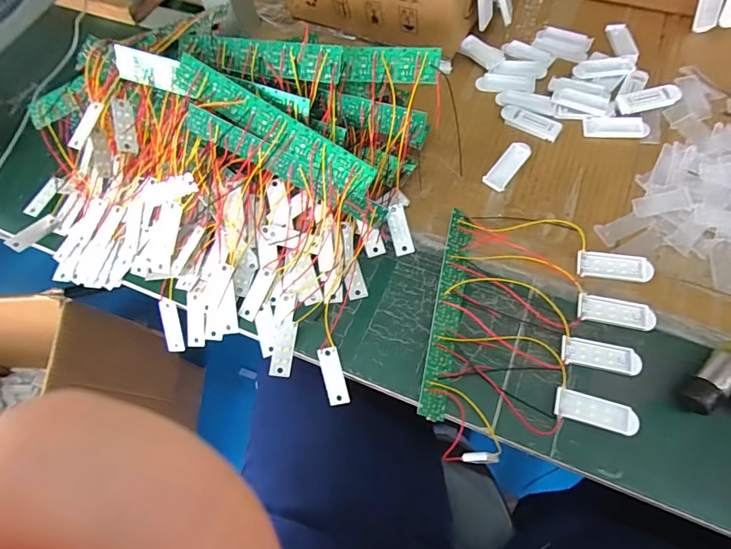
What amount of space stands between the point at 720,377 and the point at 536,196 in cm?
19.3

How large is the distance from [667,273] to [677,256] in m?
0.017

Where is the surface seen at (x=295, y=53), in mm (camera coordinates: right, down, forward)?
(-55, -172, 325)

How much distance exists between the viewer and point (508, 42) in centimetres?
45.6

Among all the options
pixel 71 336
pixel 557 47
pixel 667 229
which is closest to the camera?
pixel 667 229

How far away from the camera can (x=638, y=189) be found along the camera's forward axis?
1.219 feet

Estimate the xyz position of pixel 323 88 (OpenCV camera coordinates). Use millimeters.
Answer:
(-33, -145, 325)

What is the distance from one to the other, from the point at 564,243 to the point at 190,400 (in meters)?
0.841

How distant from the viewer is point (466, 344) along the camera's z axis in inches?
13.13

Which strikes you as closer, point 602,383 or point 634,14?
point 602,383

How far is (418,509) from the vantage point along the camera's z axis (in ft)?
1.422

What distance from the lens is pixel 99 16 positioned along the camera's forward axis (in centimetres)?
51.7

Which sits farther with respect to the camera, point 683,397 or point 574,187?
point 574,187

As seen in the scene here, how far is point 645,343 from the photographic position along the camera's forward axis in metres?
0.327

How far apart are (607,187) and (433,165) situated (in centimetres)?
15.8

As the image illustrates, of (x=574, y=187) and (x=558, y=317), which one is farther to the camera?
(x=574, y=187)

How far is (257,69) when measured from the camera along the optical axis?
341 mm

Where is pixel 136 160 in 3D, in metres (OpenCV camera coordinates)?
(-0.207, -0.103, 0.378)

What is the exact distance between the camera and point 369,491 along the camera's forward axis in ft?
1.376

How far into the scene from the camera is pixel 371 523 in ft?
1.325

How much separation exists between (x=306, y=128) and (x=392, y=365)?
198 mm

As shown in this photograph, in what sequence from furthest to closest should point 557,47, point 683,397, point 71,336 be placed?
point 71,336
point 557,47
point 683,397

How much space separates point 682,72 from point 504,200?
23.7 centimetres
